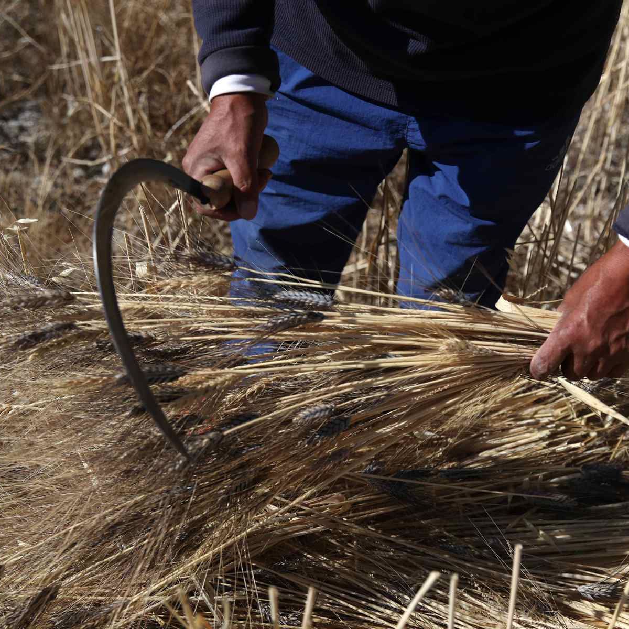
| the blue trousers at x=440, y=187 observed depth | 1274 mm |
